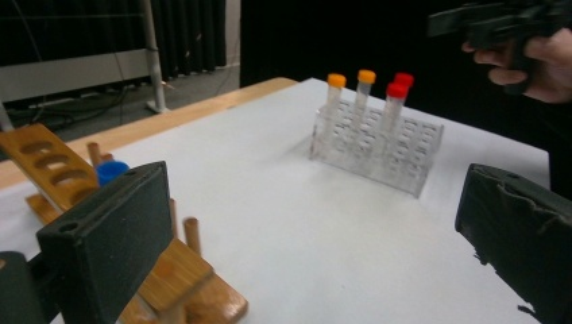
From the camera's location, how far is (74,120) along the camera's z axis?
1704 millimetres

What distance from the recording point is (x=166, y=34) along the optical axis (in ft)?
7.110

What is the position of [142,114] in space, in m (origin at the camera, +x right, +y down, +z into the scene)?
(-0.905, -0.305, 1.838)

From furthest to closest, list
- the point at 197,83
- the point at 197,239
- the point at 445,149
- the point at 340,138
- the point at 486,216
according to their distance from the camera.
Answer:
1. the point at 197,83
2. the point at 445,149
3. the point at 340,138
4. the point at 197,239
5. the point at 486,216

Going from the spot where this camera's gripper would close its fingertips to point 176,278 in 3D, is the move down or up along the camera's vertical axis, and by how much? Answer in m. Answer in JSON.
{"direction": "down", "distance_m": 0.054}

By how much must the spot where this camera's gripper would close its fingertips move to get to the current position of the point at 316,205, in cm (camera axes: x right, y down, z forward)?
(2.6, 4.3, 22.7)

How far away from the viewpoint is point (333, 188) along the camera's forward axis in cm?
37.1

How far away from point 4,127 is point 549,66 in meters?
1.819

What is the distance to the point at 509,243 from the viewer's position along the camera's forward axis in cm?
6.9

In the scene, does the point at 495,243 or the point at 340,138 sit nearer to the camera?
the point at 495,243

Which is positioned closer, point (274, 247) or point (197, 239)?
point (197, 239)

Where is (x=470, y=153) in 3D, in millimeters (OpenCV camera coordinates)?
(307, -16, 485)

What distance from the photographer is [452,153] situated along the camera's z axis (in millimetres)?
480

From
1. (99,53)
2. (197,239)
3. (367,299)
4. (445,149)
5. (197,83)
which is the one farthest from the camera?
(197,83)

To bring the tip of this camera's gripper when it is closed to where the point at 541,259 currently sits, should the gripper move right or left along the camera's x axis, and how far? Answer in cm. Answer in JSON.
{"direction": "right", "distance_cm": 4.5}

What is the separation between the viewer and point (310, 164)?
0.414 meters

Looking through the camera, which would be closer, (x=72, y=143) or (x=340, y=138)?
(x=340, y=138)

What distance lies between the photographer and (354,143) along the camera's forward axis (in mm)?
387

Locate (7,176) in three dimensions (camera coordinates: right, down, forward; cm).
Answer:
(-34.6, 1.7, 36.1)

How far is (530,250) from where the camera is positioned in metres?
0.064

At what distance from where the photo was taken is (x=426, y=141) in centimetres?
35.7

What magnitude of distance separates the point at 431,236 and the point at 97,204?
1.078 ft

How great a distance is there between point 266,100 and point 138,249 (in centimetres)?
54.5

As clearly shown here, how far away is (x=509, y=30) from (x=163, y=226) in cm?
36.5

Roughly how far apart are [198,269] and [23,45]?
6.596 feet

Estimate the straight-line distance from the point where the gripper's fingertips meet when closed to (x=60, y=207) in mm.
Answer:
173

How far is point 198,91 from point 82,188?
2.187 m
